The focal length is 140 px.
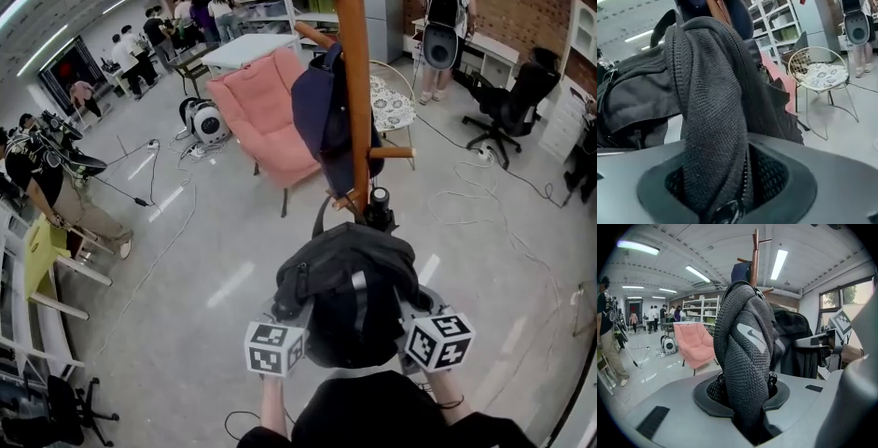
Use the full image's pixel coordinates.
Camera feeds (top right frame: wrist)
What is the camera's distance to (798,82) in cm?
127.8

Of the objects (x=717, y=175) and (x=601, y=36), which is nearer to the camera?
(x=717, y=175)

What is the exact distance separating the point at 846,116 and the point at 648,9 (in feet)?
15.479

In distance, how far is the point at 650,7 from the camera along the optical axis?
107.52 inches

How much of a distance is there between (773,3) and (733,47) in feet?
13.342

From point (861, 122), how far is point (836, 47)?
202.2cm

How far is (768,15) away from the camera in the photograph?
116.28 inches

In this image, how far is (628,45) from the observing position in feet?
11.720

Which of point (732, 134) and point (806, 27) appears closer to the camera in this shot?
point (732, 134)

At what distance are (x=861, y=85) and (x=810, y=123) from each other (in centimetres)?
94.7

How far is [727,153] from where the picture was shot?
0.087 meters

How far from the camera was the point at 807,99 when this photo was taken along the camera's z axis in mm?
1889

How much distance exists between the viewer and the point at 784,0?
2.666 m

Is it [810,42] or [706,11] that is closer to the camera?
[706,11]

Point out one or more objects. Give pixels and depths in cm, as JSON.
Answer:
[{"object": "thin strap", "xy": [708, 108], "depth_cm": 8.5}]

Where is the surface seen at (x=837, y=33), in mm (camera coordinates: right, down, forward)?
(2155, -1480, 2318)

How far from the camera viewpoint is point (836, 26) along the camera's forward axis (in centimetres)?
222.9

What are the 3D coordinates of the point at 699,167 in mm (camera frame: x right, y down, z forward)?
(-21, 32, 82)
